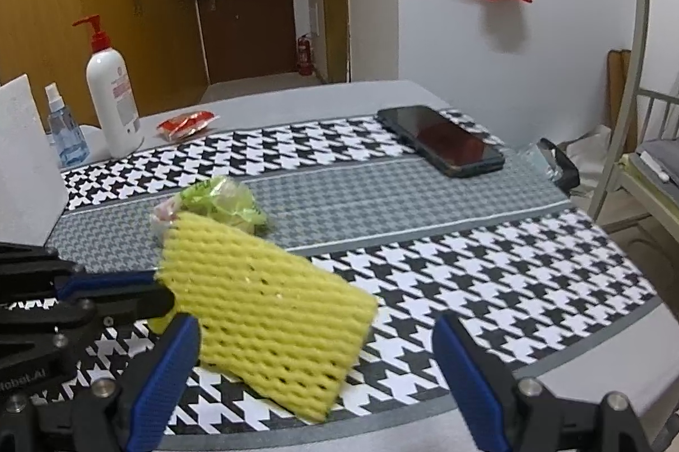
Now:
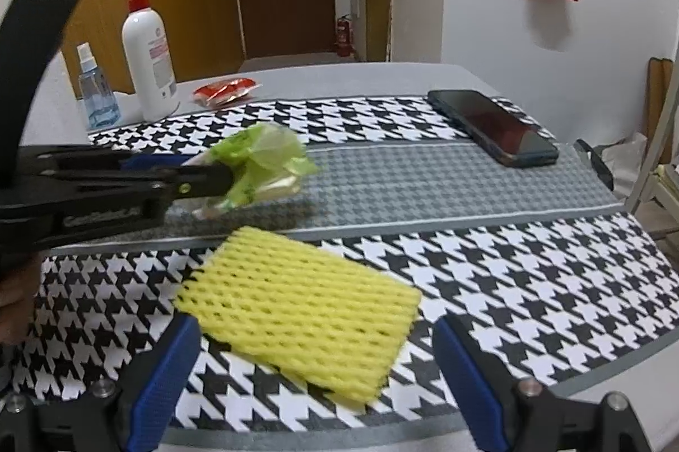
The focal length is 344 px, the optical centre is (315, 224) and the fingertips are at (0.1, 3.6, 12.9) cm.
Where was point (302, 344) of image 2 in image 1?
[261, 356]
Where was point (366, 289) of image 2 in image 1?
[314, 303]
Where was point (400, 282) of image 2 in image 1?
[345, 295]
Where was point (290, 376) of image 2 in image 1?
[252, 384]
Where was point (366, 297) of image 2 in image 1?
[314, 310]
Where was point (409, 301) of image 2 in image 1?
[359, 310]
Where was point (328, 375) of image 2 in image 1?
[287, 381]
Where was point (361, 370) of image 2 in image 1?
[316, 375]
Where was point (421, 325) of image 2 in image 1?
[368, 332]
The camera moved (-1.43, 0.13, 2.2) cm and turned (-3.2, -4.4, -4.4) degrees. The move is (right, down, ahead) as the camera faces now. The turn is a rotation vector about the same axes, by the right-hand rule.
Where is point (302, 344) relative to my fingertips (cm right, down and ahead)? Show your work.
In image 1: (261, 356)
Lens distortion: too large to triangulate
Estimated depth ≈ 14.5 cm
Right of the camera ≈ -0.6 cm
Down from the camera ≈ 5.3 cm
From the fingertips = (right, down, depth) − fingertips = (-0.6, 5.3, 14.5) − (0.1, 3.6, 12.9) = (-0.7, 1.7, 1.6) cm
Would the fingertips close on that exact spot? no
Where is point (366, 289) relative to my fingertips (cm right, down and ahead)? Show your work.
In image 1: (314, 303)
Lens distortion: small
Without the rotation = (314, 303) rotated by (3.2, 4.4, 4.4) degrees = (335, 284)
Shift in x = 335 − 366 = -31 px
Pixels from centre = 335 − 315 = 20 px
Depth = (focal length × move right − pixels from centre × move ahead) / shift = (344 × (-1.43) − 20 × 2.2) / (-31) = (-491.92 − 44) / (-31) = -535.92 / (-31) = 17.3 cm
Right of the camera = (x − centre x) × depth / focal length = (366 − 315) × 17.3 / 344 = 2.6 cm
Down from the camera = (y − centre y) × depth / focal length = (289 − 224) × 17.3 / 344 = 3.3 cm
From the fingertips = (right, down, depth) − fingertips = (2.6, 3.3, 17.3) − (0.1, 3.6, 12.9) = (2.5, -0.3, 4.4) cm
Would the fingertips close on that exact spot? no
